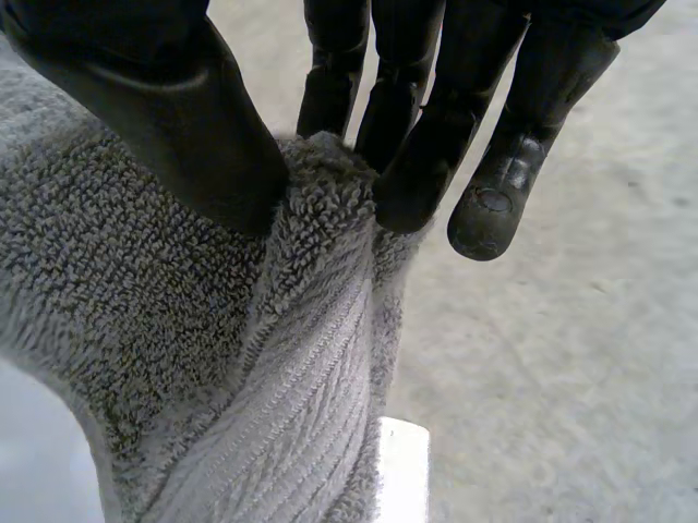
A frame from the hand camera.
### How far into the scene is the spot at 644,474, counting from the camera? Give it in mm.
574

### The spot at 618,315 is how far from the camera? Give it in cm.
58.3

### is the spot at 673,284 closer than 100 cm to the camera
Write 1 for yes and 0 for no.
1

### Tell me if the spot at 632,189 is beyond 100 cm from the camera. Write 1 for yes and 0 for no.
0

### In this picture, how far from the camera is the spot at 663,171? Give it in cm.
57.1

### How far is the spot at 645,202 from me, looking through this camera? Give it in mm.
576

